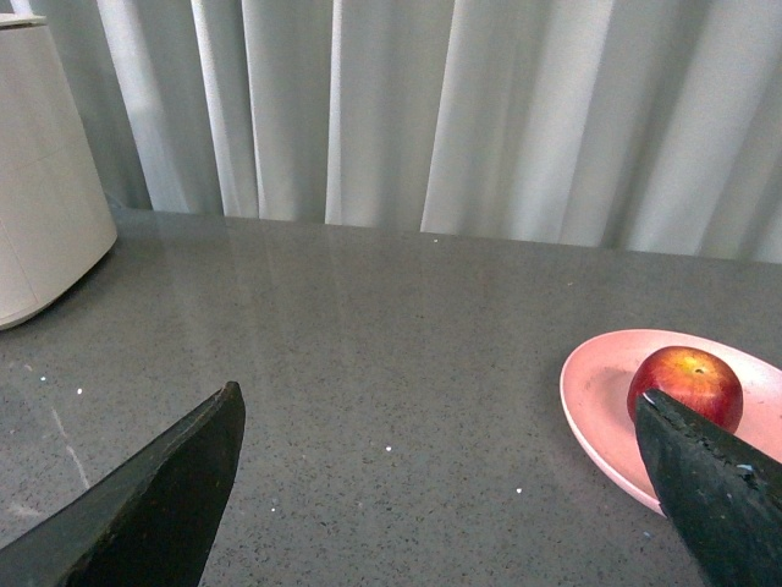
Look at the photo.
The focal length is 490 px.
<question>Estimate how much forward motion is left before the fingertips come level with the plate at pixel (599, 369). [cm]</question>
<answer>29.6cm.</answer>
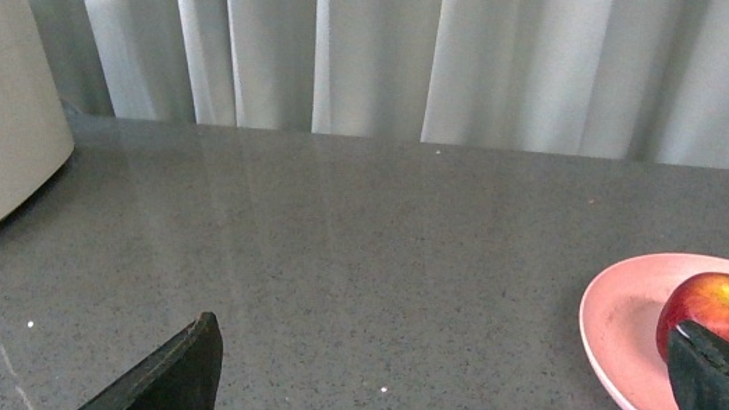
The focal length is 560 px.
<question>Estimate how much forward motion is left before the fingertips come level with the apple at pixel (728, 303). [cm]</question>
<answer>21.4cm.</answer>
